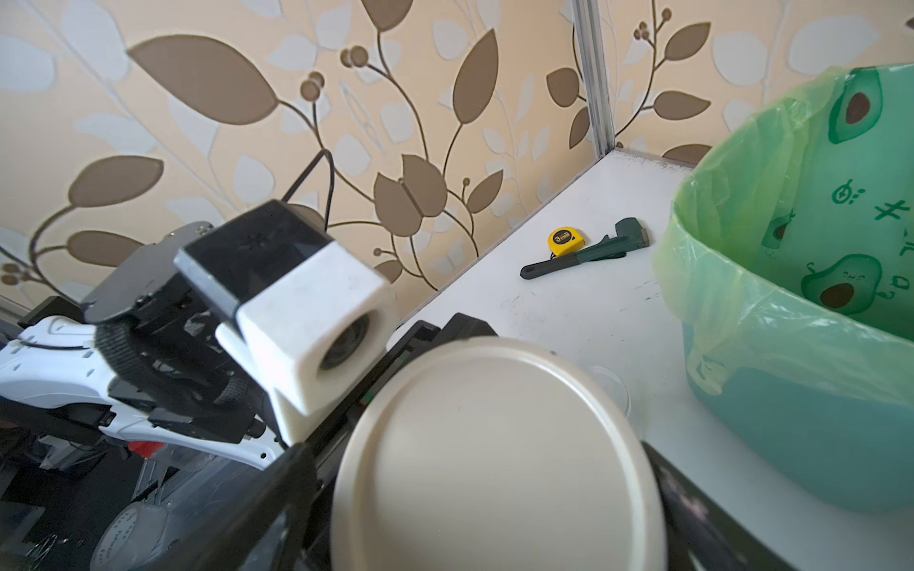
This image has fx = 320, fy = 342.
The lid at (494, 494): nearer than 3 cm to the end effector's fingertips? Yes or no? yes
